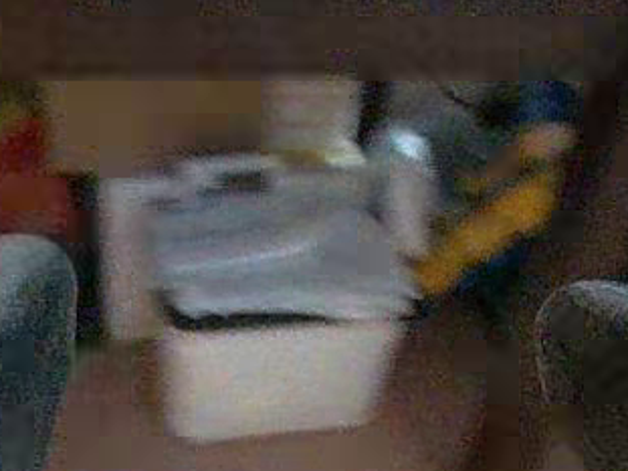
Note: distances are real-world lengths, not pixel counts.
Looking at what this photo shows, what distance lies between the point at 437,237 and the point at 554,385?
3.575 ft

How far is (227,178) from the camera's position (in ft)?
3.610

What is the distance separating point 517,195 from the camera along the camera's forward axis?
1.054 m

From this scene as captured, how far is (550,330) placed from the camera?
10.7 cm

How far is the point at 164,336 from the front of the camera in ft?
3.269

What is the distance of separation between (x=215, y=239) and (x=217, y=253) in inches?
1.26

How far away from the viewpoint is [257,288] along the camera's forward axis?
988 mm

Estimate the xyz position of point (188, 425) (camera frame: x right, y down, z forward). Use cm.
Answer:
(-16.8, 25.4, 108.9)

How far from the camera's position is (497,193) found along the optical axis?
1091 mm

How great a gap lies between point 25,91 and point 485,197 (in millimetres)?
618

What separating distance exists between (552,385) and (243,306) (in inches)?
34.20

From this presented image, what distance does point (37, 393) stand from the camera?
0.087 meters

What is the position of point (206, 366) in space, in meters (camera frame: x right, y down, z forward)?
(-0.134, 0.164, 1.019)

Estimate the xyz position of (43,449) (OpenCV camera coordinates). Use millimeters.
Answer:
(-31, 24, 92)

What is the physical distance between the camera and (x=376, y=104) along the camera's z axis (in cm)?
126.2

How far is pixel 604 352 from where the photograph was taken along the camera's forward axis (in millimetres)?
93
